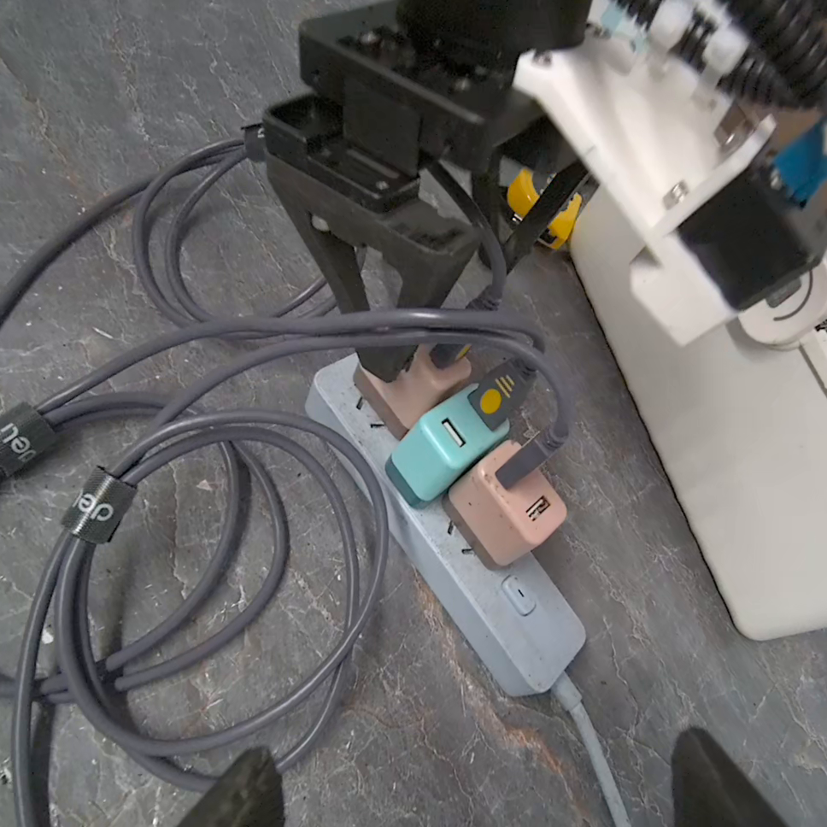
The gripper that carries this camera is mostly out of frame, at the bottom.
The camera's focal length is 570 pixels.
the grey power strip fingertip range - 7 inches.
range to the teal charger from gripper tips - 6 inches.
